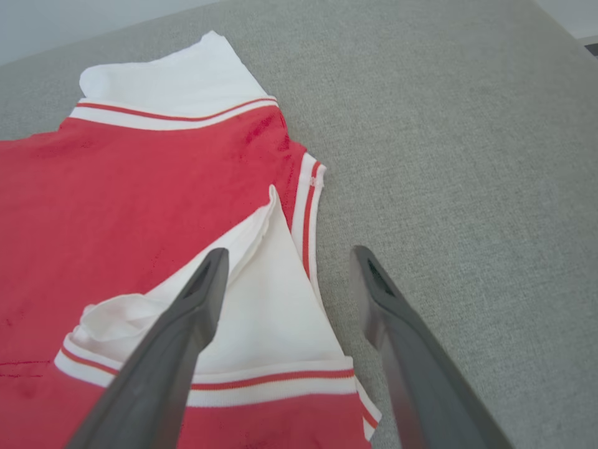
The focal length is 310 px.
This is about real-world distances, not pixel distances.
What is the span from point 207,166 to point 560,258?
0.223 meters

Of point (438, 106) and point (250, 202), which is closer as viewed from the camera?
point (250, 202)

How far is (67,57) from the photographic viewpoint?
0.306m

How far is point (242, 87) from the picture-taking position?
0.795 ft

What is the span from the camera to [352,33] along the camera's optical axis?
0.888ft

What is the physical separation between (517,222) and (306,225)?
4.96 inches

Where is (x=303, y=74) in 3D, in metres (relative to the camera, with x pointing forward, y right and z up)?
(0.246, 0.004, 0.118)

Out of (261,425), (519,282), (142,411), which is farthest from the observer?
(519,282)

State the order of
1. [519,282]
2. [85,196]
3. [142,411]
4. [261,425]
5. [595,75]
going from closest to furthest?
[142,411]
[261,425]
[519,282]
[85,196]
[595,75]

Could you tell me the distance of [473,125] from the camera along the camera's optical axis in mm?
213

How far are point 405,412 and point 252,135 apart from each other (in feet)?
0.626

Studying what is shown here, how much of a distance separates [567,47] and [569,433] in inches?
11.51

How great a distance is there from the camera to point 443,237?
0.178 meters

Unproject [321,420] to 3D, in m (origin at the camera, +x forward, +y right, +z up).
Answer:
(0.141, 0.011, -0.096)

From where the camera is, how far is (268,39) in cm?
27.5

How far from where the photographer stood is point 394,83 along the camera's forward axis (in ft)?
0.775

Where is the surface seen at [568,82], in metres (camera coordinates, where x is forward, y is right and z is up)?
(0.231, 0.207, 0.109)

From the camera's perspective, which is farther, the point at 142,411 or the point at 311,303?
the point at 311,303

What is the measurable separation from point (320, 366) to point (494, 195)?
0.148m

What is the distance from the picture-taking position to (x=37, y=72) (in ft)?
0.975

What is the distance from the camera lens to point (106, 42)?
0.309 metres

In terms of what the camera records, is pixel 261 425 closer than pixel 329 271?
Yes

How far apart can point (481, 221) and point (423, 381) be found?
0.150 m
